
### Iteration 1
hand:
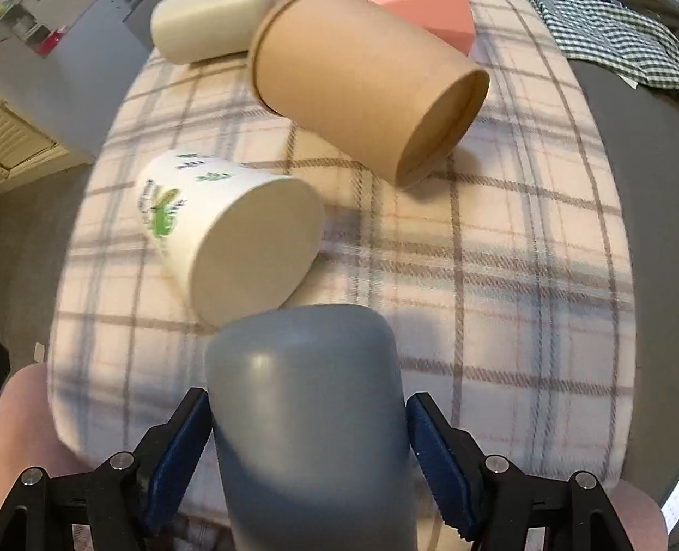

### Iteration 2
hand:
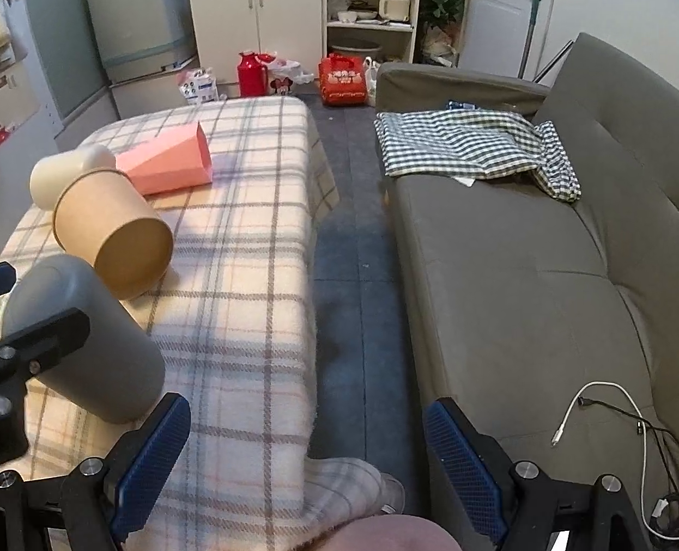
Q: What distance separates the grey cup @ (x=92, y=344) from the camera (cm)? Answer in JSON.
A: {"value_cm": 12.7}
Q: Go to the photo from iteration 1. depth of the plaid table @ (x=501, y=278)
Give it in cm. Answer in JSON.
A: {"value_cm": 15.2}
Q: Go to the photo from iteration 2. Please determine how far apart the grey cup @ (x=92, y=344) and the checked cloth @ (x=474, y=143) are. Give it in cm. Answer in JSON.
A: {"value_cm": 84.0}
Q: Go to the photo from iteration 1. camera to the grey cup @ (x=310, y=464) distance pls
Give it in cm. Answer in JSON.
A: {"value_cm": 8.0}
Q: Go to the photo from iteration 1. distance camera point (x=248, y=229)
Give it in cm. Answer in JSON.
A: {"value_cm": 11.9}
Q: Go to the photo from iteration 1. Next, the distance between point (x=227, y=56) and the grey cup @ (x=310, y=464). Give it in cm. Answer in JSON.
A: {"value_cm": 29.9}
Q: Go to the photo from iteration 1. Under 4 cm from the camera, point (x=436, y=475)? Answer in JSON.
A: {"value": false}
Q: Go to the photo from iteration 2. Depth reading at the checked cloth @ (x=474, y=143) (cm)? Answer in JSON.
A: {"value_cm": 73.8}
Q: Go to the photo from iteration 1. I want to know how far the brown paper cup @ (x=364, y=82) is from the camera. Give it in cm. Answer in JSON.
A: {"value_cm": 11.6}
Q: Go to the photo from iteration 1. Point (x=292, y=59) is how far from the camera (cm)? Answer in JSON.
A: {"value_cm": 12.5}
